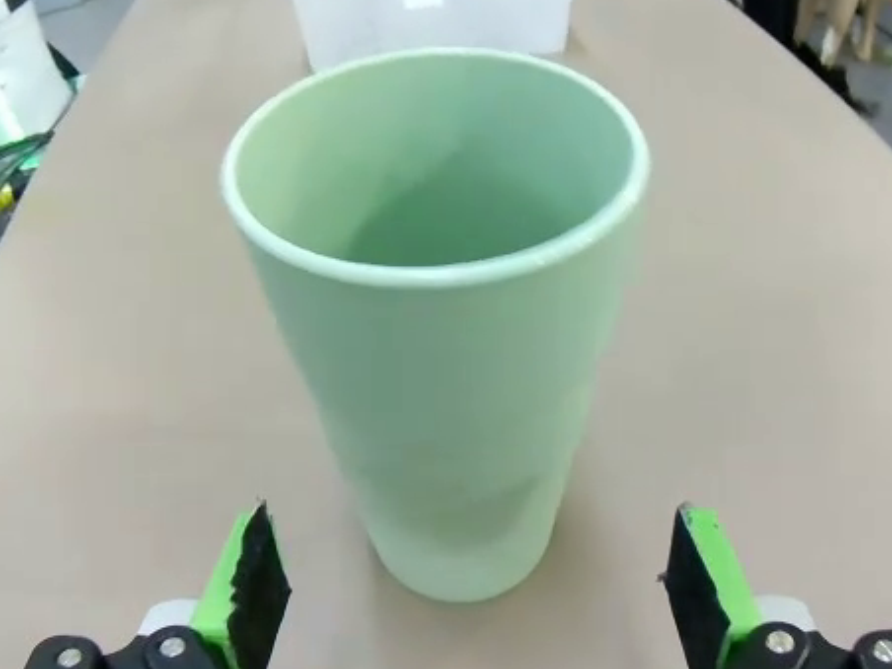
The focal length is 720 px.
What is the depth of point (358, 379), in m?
0.136
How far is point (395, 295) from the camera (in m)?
0.114
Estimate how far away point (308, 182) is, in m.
0.172
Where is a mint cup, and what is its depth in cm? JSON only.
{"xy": [433, 206], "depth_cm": 19.9}
